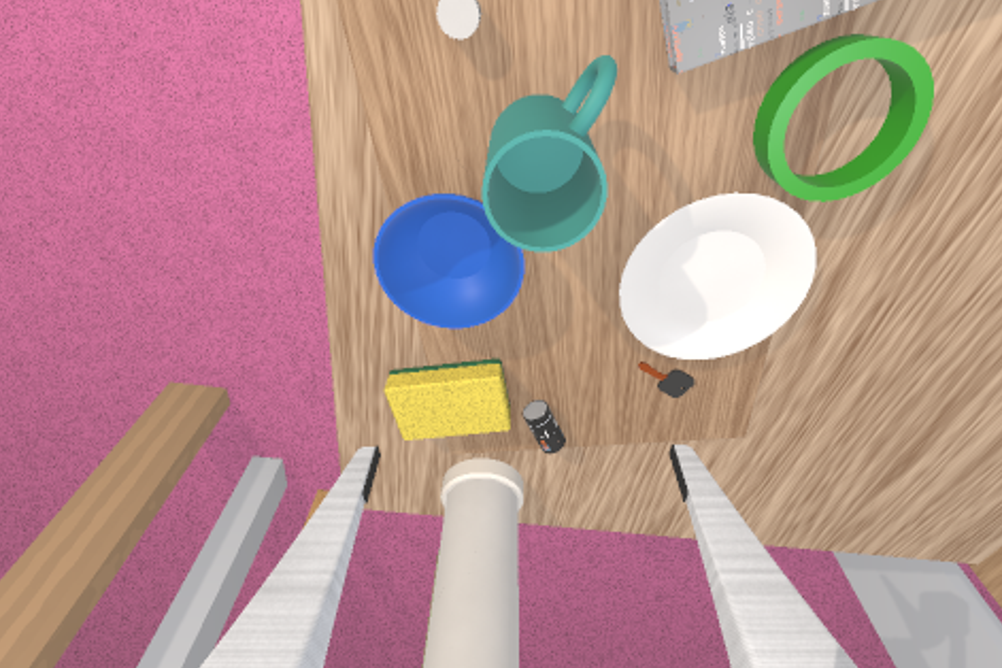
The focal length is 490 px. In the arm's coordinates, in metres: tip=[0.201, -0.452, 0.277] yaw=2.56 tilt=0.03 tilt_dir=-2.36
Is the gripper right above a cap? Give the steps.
Cap: pixel (458, 13)
Going straight down, the gripper lands at: (520, 173)
Gap right in the picture ~ -0.034 m
Gap up in the picture ~ 0.095 m
Picture right, in the arm's axes = (cos(yaw), sin(yaw)) = (cos(2.56), sin(2.56)) = (-0.836, 0.549)
Picture up, in the arm's axes = (-sin(yaw), cos(yaw)) = (-0.549, -0.836)
Move = gap right * picture right + gap up * picture up = -0.034 * (-0.836, 0.549) + 0.095 * (-0.549, -0.836) = (-0.024, -0.098) m
New position = tip + move = (0.201, -0.452) + (-0.024, -0.098) = (0.177, -0.550) m
Distance to move = sqrt((-0.024)**2 + (-0.098)**2) = 0.101 m
Lined up (within 0.02 m)? 0.101 >= 0.02, so no
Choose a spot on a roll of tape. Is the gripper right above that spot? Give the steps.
Roll of tape: pixel (888, 139)
Going straight down, the gripper lands at: (520, 173)
Gap right in the picture ~ 0.240 m
Gap up in the picture ~ 0.023 m
Picture right, in the arm's axes = (cos(yaw), sin(yaw)) = (cos(2.56), sin(2.56)) = (-0.836, 0.549)
Picture up, in the arm's axes = (-sin(yaw), cos(yaw)) = (-0.549, -0.836)
Move = gap right * picture right + gap up * picture up = 0.240 * (-0.836, 0.549) + 0.023 * (-0.549, -0.836) = (-0.213, 0.113) m
New position = tip + move = (0.201, -0.452) + (-0.213, 0.113) = (-0.012, -0.339) m
Distance to move = sqrt((-0.213)**2 + 0.113**2) = 0.241 m
Lined up (within 0.02 m)? 0.241 >= 0.02, so no
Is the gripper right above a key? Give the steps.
Key: pixel (671, 381)
Going straight down, the gripper lands at: (520, 173)
Gap right in the picture ~ 0.138 m
Gap up in the picture ~ -0.195 m
Picture right, in the arm's axes = (cos(yaw), sin(yaw)) = (cos(2.56), sin(2.56)) = (-0.836, 0.549)
Picture up, in the arm's axes = (-sin(yaw), cos(yaw)) = (-0.549, -0.836)
Move = gap right * picture right + gap up * picture up = 0.138 * (-0.836, 0.549) + (-0.195) * (-0.549, -0.836) = (-0.008, 0.239) m
New position = tip + move = (0.201, -0.452) + (-0.008, 0.239) = (0.193, -0.213) m
Distance to move = sqrt((-0.008)**2 + 0.239**2) = 0.239 m
Lined up (within 0.02 m)? 0.239 >= 0.02, so no
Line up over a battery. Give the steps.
Battery: pixel (543, 426)
Going straight down, the gripper lands at: (520, 173)
Gap right in the picture ~ 0.020 m
Gap up in the picture ~ -0.229 m
Picture right, in the arm's axes = (cos(yaw), sin(yaw)) = (cos(2.56), sin(2.56)) = (-0.836, 0.549)
Picture up, in the arm's axes = (-sin(yaw), cos(yaw)) = (-0.549, -0.836)
Move = gap right * picture right + gap up * picture up = 0.020 * (-0.836, 0.549) + (-0.229) * (-0.549, -0.836) = (0.109, 0.202) m
New position = tip + move = (0.201, -0.452) + (0.109, 0.202) = (0.310, -0.250) m
Distance to move = sqrt(0.109**2 + 0.202**2) = 0.230 m
Lined up already (within 0.02 m)? 0.230 >= 0.02, so no
